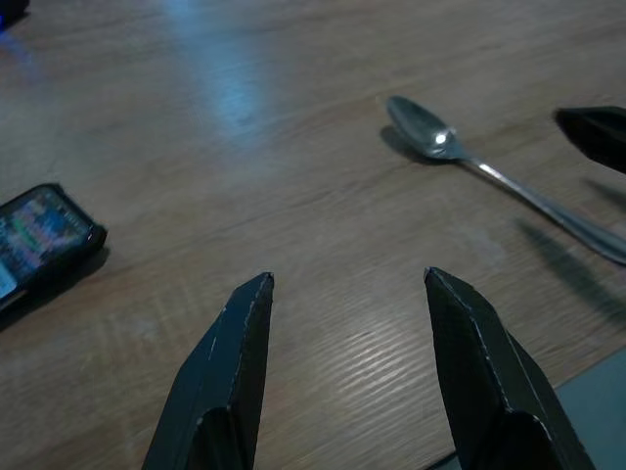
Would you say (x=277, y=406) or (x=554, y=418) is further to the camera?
(x=277, y=406)

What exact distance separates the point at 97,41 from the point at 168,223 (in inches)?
10.79

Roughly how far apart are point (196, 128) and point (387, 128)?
150mm

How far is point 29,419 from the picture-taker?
7.08 inches

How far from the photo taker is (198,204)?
0.864 ft

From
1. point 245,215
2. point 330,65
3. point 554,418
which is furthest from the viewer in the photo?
point 330,65

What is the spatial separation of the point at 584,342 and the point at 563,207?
95 mm

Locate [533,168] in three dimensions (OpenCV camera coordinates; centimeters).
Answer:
(15.2, -4.8, 28.6)

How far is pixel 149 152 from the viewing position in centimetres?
29.7

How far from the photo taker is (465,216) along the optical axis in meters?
0.258

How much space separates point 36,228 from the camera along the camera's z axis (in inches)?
8.93

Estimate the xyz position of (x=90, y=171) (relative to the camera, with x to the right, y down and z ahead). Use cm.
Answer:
(-16.1, -4.5, 28.3)

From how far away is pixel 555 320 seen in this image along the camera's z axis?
8.43 inches

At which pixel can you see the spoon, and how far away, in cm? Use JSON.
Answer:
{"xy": [488, 170], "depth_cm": 28.2}

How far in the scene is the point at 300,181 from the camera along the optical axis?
0.900 feet

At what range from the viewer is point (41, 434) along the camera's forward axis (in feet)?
0.580

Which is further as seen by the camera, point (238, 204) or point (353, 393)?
point (238, 204)

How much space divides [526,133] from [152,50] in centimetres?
34.9
